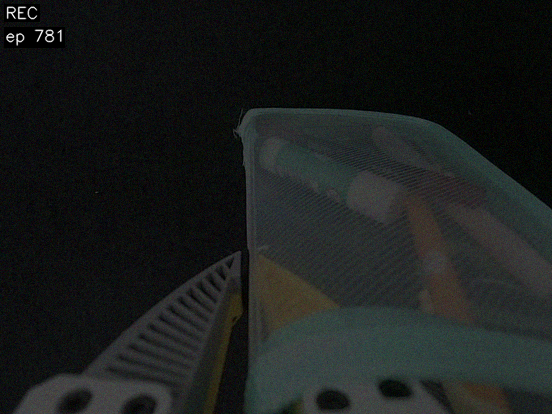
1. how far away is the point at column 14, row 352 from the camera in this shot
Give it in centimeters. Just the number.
26.1
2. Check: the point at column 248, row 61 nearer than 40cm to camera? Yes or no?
yes
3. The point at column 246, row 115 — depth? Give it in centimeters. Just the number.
21.9
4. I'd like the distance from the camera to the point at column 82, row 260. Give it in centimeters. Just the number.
24.5
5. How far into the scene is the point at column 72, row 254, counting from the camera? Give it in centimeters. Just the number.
24.4
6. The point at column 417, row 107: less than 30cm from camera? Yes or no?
yes
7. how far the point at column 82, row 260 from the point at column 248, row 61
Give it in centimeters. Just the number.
15.7
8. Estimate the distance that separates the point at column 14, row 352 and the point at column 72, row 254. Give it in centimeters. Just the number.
8.4
